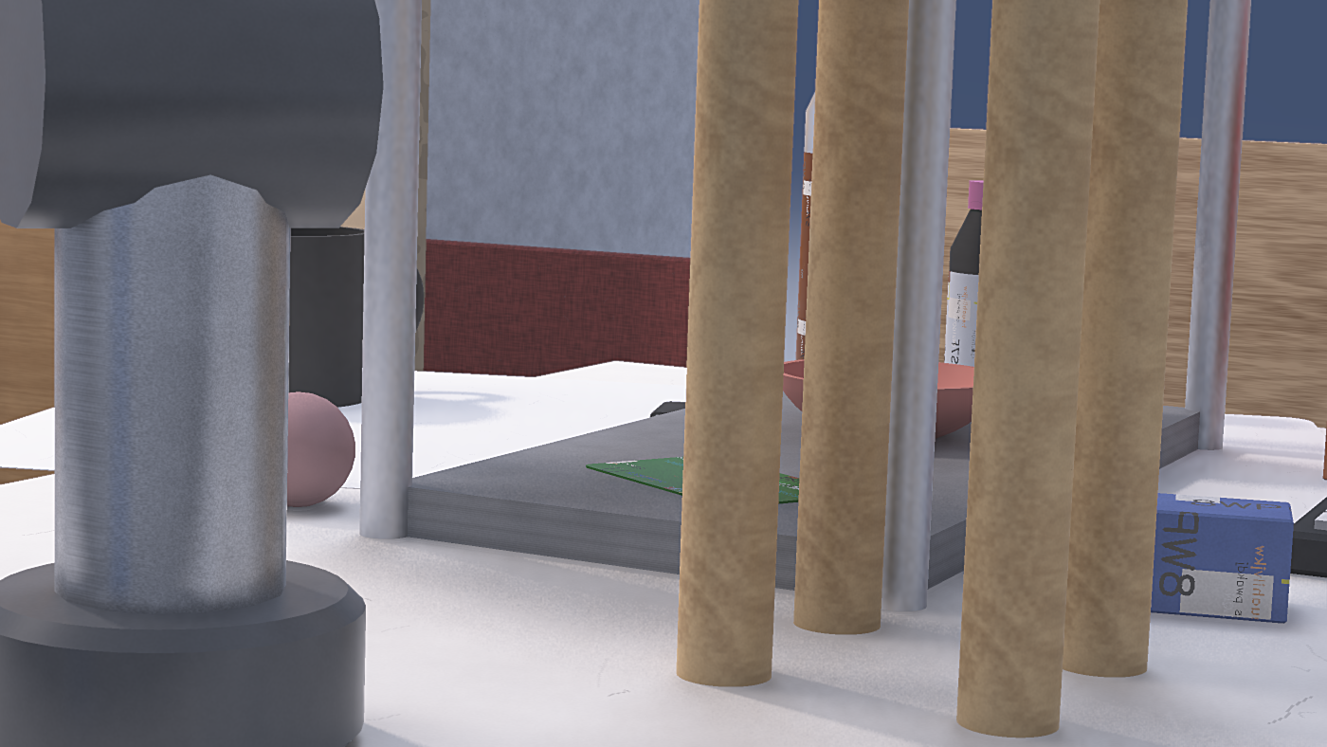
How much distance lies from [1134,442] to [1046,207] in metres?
0.10

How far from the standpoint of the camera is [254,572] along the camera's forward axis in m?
0.51

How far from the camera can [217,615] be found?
1.640ft

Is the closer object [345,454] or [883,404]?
[883,404]

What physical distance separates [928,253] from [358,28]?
22.5cm

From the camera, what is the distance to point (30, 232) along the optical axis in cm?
285.6

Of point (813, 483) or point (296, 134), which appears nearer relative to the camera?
point (296, 134)

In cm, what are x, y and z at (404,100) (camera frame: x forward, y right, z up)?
(74.3, -8.2, 8.7)

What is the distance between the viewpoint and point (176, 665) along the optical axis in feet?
1.59

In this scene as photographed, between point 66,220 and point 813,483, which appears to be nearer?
point 66,220

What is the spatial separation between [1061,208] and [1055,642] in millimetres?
103

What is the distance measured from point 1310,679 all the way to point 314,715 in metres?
0.27

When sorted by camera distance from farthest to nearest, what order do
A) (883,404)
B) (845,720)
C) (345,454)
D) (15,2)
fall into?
(345,454), (883,404), (845,720), (15,2)

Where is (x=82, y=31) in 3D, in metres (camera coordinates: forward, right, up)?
(0.469, -0.117, 0.069)

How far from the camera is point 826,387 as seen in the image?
644 mm

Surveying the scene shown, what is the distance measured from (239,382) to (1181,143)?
1044mm

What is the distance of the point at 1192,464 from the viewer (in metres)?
0.97

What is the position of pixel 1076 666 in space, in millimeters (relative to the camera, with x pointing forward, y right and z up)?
(616, 109, -77)

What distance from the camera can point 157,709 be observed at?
0.48m

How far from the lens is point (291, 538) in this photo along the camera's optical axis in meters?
0.76

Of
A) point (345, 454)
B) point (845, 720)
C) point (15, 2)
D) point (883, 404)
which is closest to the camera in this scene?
point (15, 2)

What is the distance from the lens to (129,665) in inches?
19.00

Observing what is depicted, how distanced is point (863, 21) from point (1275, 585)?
20.7 centimetres
